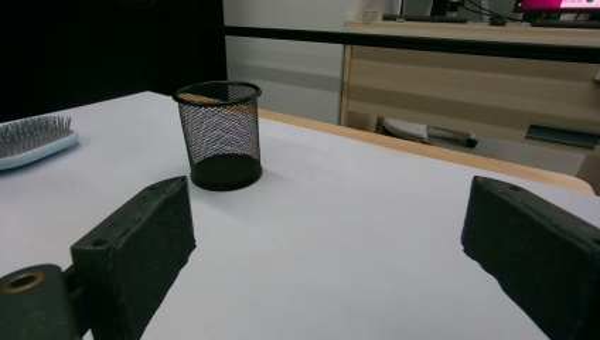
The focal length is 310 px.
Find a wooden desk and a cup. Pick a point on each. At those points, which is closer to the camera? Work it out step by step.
Wooden desk: pixel (469, 78), depth ≈ 123.7 cm
Cup: pixel (221, 135), depth ≈ 29.9 cm
Compare the depths: 29.9 < 123.7
Answer: cup
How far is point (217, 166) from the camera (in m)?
0.316
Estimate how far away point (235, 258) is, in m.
0.241
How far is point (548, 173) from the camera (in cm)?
43.7
